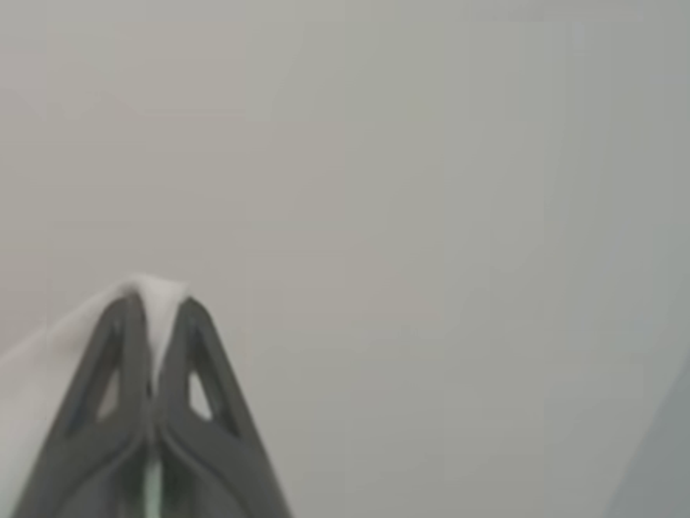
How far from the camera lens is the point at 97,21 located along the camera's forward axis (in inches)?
13.77

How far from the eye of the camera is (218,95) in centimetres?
36.3

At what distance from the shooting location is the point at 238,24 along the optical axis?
0.357 m

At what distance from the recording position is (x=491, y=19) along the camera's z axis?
14.65 inches
